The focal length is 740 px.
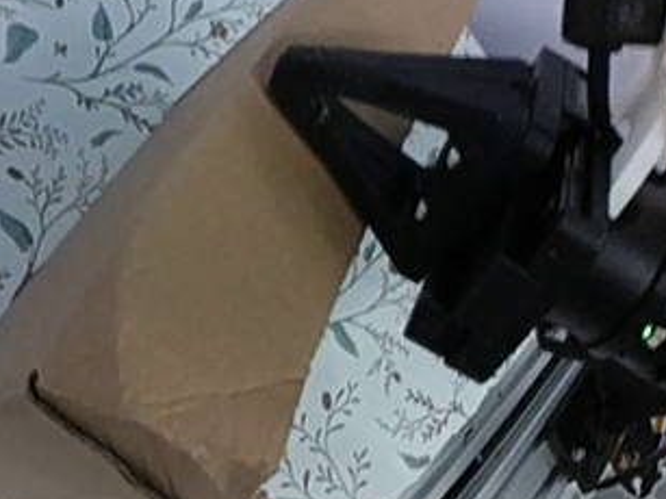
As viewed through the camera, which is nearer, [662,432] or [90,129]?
[90,129]

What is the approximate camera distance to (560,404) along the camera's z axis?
0.565m

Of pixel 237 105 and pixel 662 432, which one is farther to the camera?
pixel 662 432

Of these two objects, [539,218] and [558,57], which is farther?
[558,57]

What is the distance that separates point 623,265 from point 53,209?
0.948 feet

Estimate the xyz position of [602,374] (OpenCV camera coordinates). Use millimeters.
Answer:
(223, 104, 582)

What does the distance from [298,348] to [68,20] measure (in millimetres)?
320

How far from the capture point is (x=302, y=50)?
0.221 m

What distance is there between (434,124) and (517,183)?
0.093 ft

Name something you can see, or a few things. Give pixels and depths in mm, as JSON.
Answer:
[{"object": "slit", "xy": [116, 456], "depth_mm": 167}]

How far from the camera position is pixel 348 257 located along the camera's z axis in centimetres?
22.4

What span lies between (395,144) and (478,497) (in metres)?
0.320

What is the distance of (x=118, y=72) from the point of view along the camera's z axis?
43.1 cm

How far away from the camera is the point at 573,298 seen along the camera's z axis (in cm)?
20.8

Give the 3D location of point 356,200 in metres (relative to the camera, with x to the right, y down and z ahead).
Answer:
(0.007, -0.015, 0.230)

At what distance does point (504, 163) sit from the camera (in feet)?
0.644

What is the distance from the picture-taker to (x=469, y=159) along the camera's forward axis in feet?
0.666

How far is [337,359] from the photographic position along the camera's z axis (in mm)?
453
